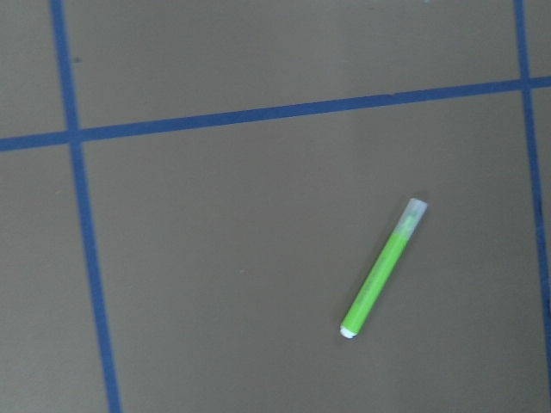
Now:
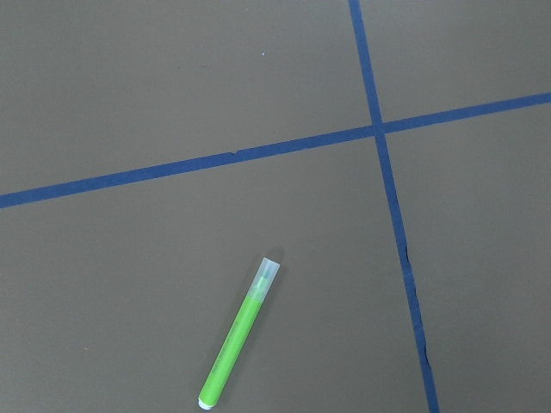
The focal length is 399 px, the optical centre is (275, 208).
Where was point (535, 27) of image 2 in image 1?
out of view
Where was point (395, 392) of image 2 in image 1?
[517, 339]
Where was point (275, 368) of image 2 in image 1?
[410, 305]
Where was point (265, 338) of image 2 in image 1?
[404, 276]
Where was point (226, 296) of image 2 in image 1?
[373, 232]
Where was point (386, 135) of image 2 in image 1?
[532, 90]
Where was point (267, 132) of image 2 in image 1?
[423, 77]
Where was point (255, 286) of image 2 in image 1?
[402, 225]
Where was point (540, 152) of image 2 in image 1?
out of view
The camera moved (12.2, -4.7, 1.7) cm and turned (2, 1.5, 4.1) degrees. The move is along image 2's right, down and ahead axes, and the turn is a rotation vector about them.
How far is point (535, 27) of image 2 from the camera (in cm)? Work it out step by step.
In image 1: out of view, so can't triangulate
Estimated depth ~ 39.8 cm
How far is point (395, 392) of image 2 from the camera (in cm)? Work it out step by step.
In image 1: (517, 339)
Lens distortion: small
Corrected for the turn = (517, 339) rotated by (-2, -1.5, -4.1) degrees = (515, 335)
Shift in x = 515 - 395 = 120 px
Pixels from centre = 515 - 275 = 240 px
Depth = (focal length * move right - pixels from centre * move ahead) / shift = (399 * 12.2 - 240 * 1.7) / 120 = (4867.8 - 408) / 120 = 4459.8 / 120 = 37.2 cm
